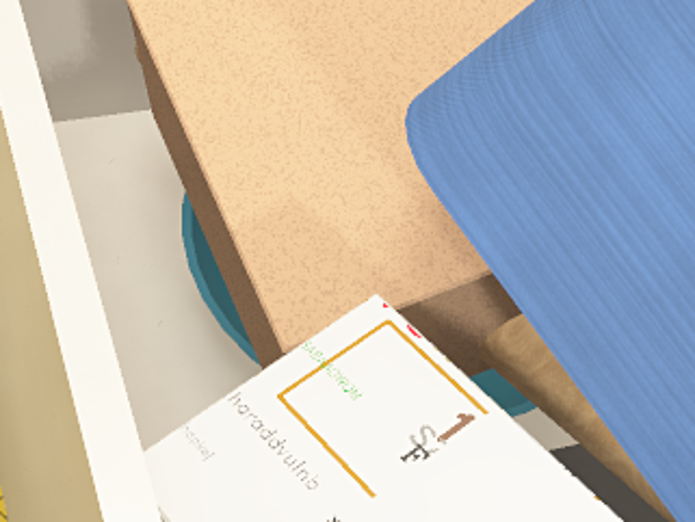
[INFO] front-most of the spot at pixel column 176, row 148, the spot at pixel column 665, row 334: The spot at pixel column 665, row 334.
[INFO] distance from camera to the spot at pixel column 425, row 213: 0.37 m.
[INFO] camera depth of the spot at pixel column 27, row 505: 0.38 m.
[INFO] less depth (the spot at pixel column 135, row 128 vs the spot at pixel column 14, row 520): The spot at pixel column 14, row 520.
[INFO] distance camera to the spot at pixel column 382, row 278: 0.36 m.
